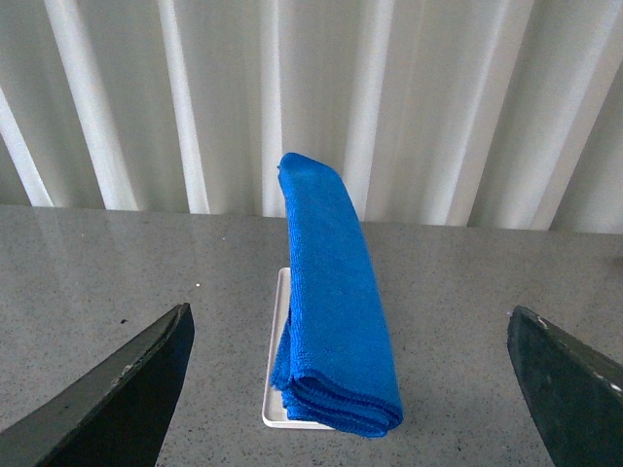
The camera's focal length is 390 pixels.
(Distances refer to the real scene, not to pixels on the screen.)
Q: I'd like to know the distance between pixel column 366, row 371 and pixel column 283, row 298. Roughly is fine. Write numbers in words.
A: Twenty-five centimetres.
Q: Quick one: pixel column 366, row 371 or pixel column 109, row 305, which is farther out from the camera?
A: Pixel column 109, row 305.
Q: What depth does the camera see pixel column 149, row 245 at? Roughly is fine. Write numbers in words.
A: Sixty-three centimetres.
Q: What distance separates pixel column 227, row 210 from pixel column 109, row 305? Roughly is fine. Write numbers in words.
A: Thirty centimetres.
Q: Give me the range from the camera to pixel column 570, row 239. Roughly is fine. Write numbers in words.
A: Seventy centimetres.
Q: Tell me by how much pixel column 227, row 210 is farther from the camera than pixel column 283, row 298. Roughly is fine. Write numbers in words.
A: Twenty-two centimetres.
